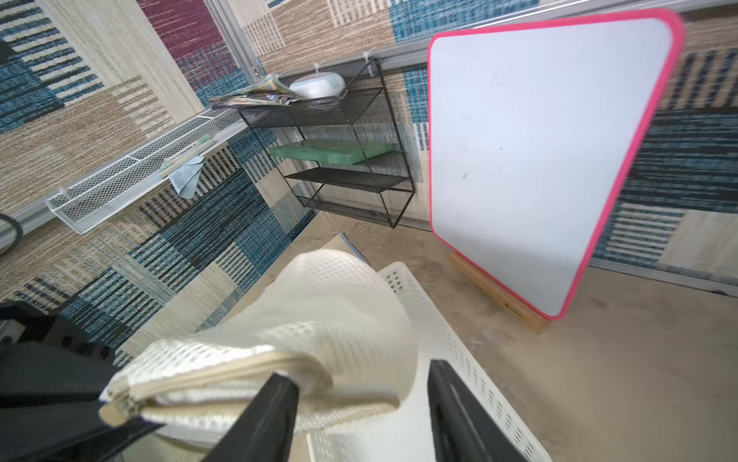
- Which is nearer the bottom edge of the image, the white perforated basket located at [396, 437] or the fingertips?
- the white perforated basket located at [396, 437]
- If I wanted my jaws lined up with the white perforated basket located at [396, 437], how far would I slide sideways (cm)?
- 4.6 cm to the right
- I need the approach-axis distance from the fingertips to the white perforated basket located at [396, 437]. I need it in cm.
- 16.0 cm
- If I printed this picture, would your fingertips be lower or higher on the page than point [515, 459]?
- higher
